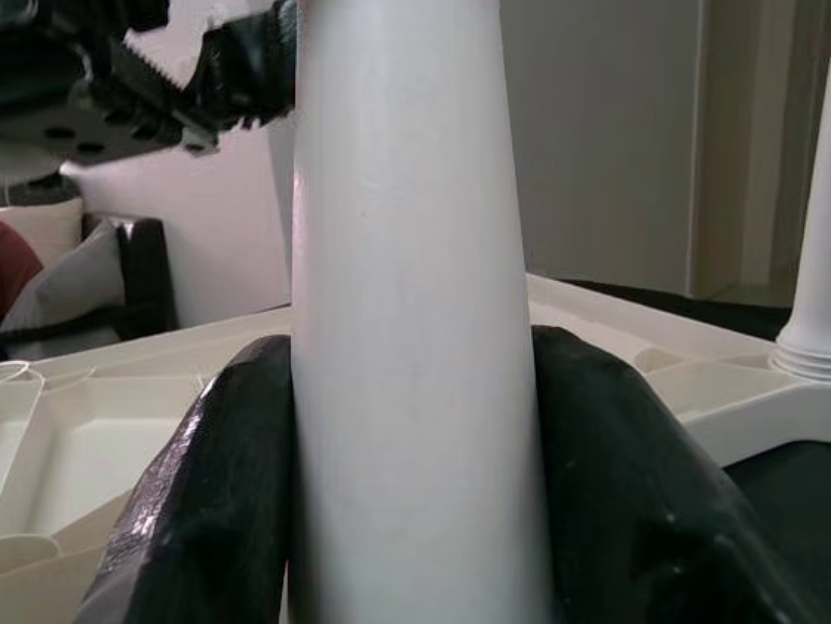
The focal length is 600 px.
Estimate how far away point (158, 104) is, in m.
0.128
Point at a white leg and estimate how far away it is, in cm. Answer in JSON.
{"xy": [420, 566], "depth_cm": 6.7}
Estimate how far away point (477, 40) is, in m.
0.081
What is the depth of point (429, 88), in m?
0.078
